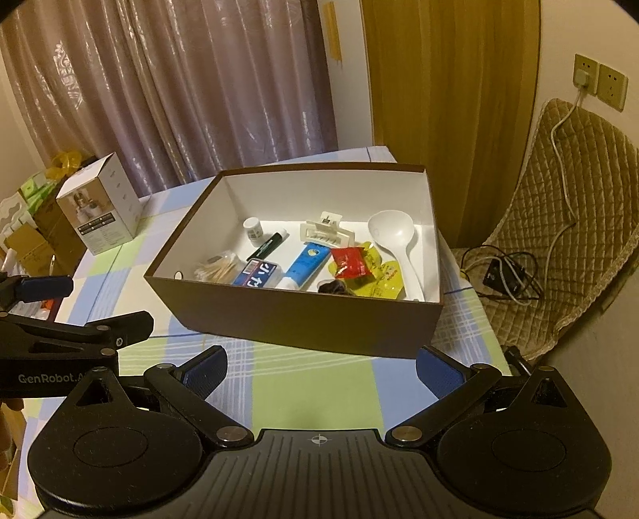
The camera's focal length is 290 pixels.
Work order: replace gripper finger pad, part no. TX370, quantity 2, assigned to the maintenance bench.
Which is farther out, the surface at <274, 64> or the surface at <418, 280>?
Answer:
surface at <274, 64>
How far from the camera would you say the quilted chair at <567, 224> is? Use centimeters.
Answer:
53.3
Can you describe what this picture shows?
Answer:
A black robot gripper faces an open box holding a white spoon, a blue tube, colourful packets and other small items on a cloth-covered table, with a curtain and a chair behind.
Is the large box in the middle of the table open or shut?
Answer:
Open
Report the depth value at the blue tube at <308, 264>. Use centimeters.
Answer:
43.6
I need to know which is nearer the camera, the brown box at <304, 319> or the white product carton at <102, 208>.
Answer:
brown box
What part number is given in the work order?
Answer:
TX370
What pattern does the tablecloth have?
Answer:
Plaid in blue, green and white
